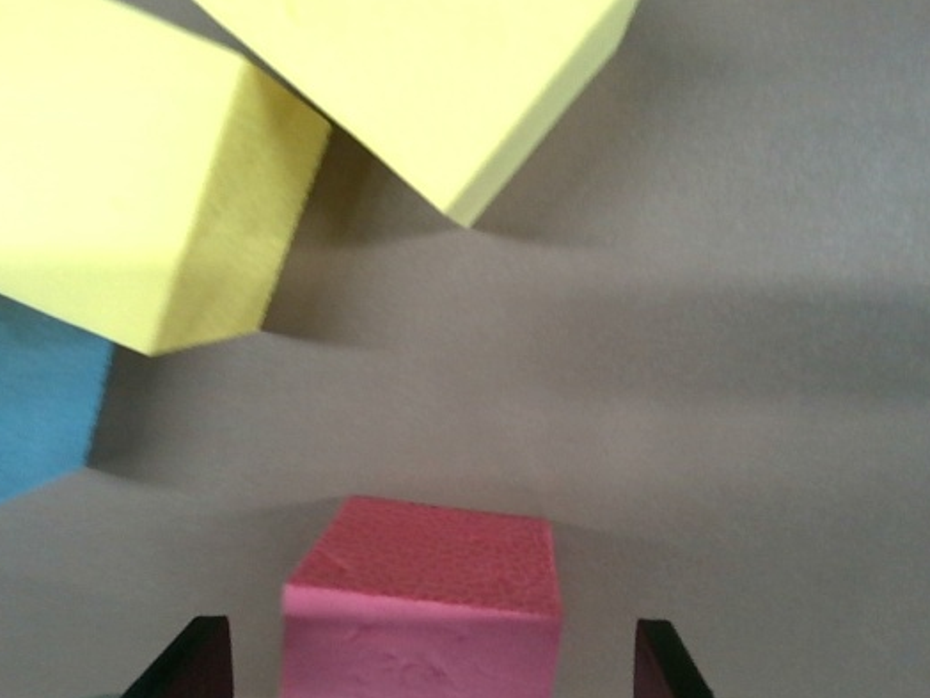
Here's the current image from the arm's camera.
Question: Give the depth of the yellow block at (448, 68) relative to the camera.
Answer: 12 centimeters

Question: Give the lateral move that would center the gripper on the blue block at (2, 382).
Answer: Left by 10 centimeters

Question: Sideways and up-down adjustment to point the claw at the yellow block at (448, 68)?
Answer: Right by 1 centimeter, then up by 12 centimeters

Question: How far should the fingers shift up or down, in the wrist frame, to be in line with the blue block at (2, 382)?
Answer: Up by 7 centimeters

